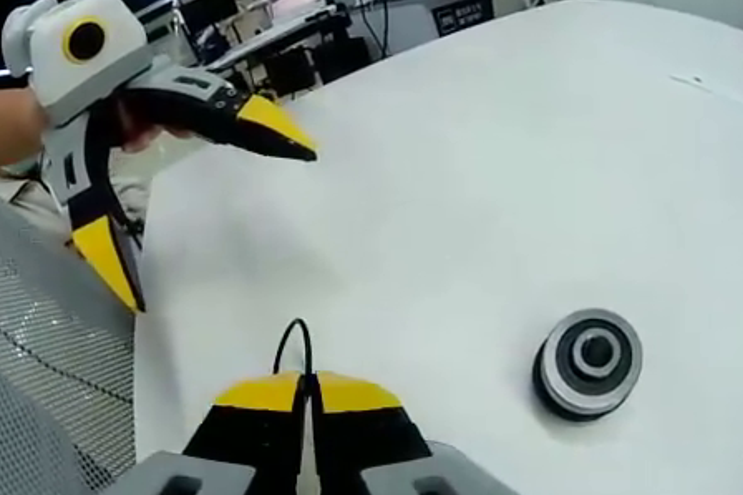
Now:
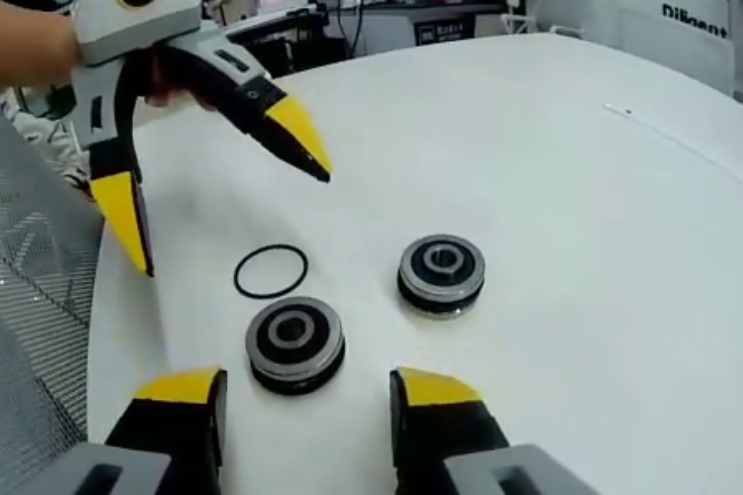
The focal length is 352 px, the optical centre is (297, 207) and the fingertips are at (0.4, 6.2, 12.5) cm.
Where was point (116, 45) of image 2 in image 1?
[78, 101]
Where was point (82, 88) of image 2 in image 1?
[54, 150]
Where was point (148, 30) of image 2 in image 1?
[104, 79]
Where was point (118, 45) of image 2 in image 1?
[80, 100]
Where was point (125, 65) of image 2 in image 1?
[90, 118]
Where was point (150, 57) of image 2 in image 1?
[114, 104]
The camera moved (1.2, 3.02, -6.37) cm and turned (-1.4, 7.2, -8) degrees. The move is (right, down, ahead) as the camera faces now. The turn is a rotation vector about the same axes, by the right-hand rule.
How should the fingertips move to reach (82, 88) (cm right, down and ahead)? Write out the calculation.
Same point in image 1: (54, 150)
Lens distortion: significant, but it mostly cancels in the depth
Corrected for the turn = (54, 150) rotated by (1.4, -7.2, 8) degrees = (-7, 95)
Disparity in x = -7 - 82 = -89 px
Pixels from centre = -7 - 297 = -304 px
Depth = (focal length · move right - pixels from centre · move ahead) / disparity = (352 · 1.2 - (-304) · (-6.37)) / (-89) = (422.4 - 1936.48) / (-89) = -1514.08 / (-89) = 17.0 cm
Right of the camera ≈ -12.6 cm
Down from the camera ≈ -7.0 cm
Offset = (right, down, depth) - fingertips = (-12.6, -7.0, 17.0) - (0.4, 6.2, 12.5) = (-13.0, -13.2, 4.5) cm
Between the fingers? no
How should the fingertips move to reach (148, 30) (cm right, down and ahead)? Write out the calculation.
Same point in image 1: (104, 79)
Lens distortion: too large to triangulate
Estimated depth ≈ 17.0 cm
Right of the camera ≈ -8.5 cm
Down from the camera ≈ -10.1 cm
Offset = (right, down, depth) - fingertips = (-8.5, -10.1, 17.0) - (0.4, 6.2, 12.5) = (-8.9, -16.3, 4.5) cm
Between the fingers? no
